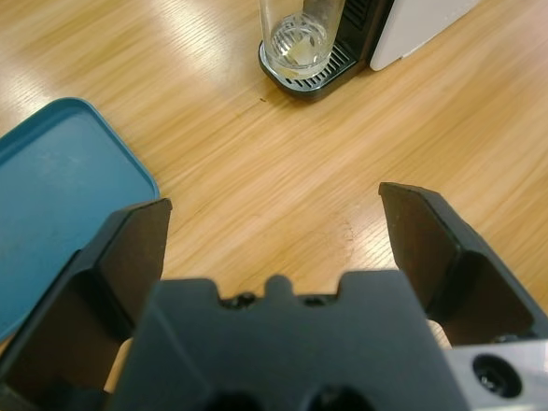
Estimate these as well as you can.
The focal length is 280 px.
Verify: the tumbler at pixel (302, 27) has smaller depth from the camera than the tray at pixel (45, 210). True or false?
true
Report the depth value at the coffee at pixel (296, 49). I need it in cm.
25 centimeters
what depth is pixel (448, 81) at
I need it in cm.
30 centimeters
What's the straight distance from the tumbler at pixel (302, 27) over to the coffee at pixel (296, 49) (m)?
0.02 meters
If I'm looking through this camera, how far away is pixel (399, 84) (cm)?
30 centimeters
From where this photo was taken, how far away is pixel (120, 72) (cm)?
31 centimeters
